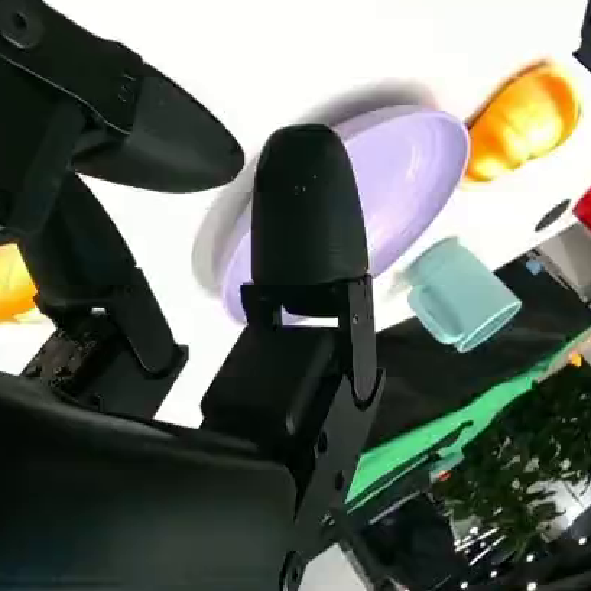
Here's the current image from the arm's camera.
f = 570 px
Please tell me the depth of the lilac plate as seen from the camera. (in millimetres) Leave out the unit.
Answer: 380
How far into the scene is the teal mug at (458, 298), counting from the camera? (in millimetres) Leave out the unit.
Answer: 555
To grasp the teal mug at (458, 298), what opening width is needed? (in millimetres) Leave out the unit.
Answer: 117
What's the distance between the lilac plate at (408, 151) and the teal mug at (458, 298)? (in millimetres) Leave out the unit.
Answer: 212
